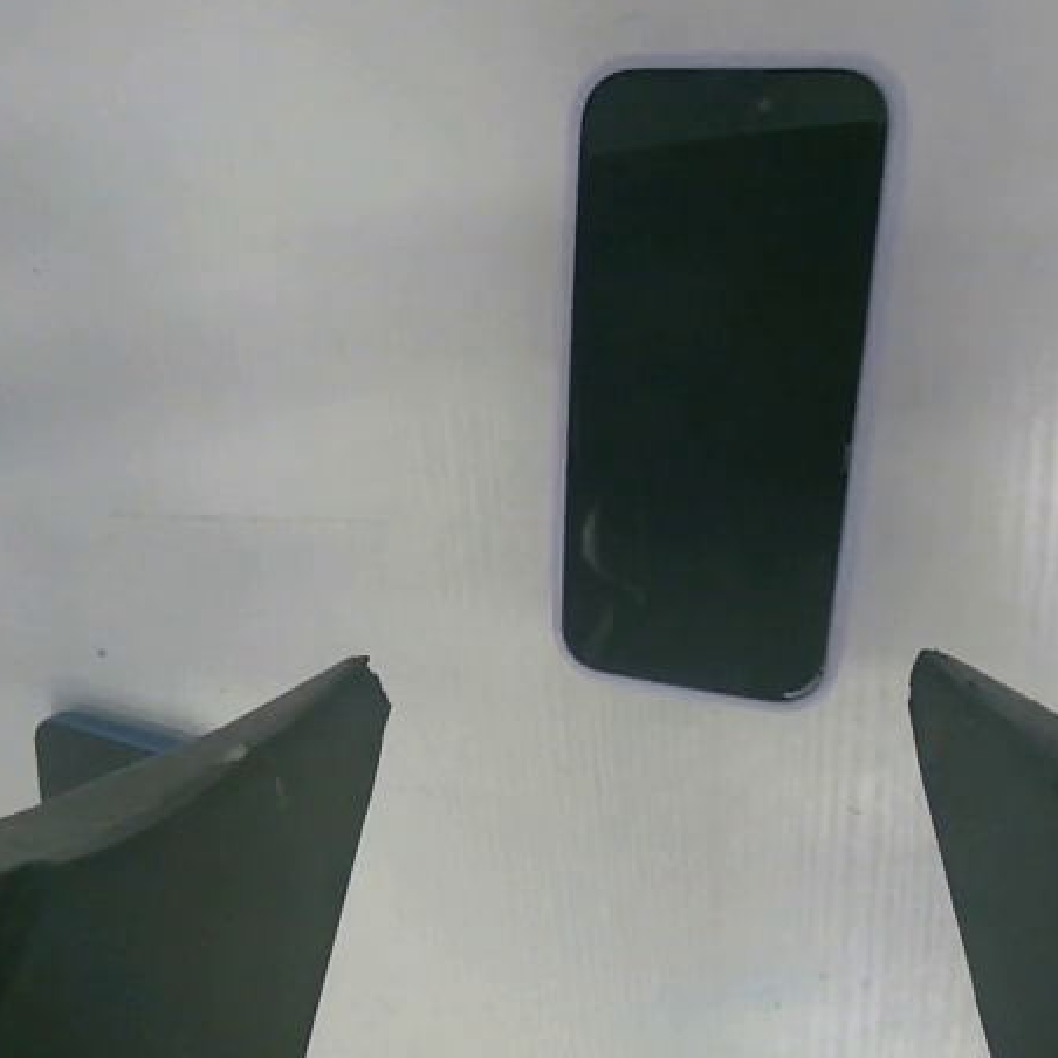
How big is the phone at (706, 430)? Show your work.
Physical size ~ 14.8 cm
Endpoints: (682, 687), (740, 69)
Apparent size = sqrt((740 - 682)**2 + (687 - 69)**2) = 621 px
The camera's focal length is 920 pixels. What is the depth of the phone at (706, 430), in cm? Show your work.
Distance = focal length * physical size / apparent size = 920 * 14.8 / 621 = 21.9 cm
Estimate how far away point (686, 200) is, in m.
0.209
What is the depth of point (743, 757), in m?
0.253
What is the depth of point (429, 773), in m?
0.281
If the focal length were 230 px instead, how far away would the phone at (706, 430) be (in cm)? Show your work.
Distance = focal length * physical size / apparent size = 230 * 14.8 / 621 = 5.5 cm
